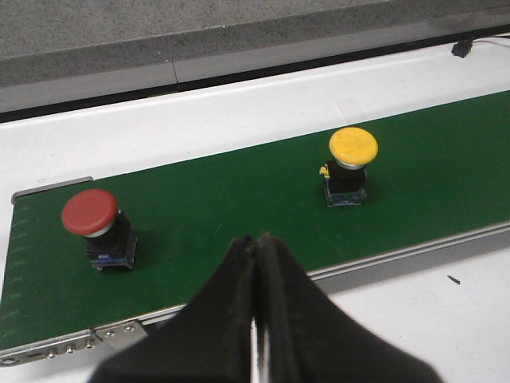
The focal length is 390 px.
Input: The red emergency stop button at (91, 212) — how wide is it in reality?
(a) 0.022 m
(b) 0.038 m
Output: b
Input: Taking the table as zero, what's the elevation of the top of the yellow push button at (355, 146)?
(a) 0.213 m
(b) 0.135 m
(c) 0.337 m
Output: b
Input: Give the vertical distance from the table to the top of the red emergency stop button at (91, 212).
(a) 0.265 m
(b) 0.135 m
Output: b
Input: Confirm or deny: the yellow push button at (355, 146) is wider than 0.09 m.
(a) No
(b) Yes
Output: a
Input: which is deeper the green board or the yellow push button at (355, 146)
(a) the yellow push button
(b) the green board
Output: b
